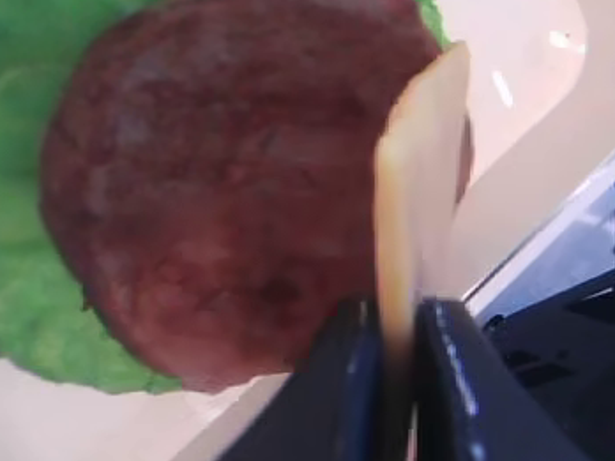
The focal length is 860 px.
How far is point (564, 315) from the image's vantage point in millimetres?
512

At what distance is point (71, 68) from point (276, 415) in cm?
10.0

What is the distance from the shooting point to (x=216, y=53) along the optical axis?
15.6cm

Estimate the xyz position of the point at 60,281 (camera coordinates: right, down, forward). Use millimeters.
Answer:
(-49, 10, 184)

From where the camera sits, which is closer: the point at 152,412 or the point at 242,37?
the point at 242,37

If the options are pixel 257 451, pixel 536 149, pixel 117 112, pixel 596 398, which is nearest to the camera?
pixel 257 451

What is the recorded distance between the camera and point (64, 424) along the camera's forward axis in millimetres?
226

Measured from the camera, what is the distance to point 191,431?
249 millimetres

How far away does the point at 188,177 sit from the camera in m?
0.164

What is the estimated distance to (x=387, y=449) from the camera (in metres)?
0.110

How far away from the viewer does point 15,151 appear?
0.168m

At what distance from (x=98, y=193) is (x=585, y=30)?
163 millimetres

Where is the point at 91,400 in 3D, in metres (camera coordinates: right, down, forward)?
(-0.052, 0.041, 0.227)

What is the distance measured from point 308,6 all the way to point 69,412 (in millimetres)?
121

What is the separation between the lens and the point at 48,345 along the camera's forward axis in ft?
0.626

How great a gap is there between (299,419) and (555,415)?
372 millimetres

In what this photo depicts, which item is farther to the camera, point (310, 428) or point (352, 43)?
point (352, 43)

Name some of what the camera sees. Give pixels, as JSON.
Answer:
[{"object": "slice", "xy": [412, 193]}]
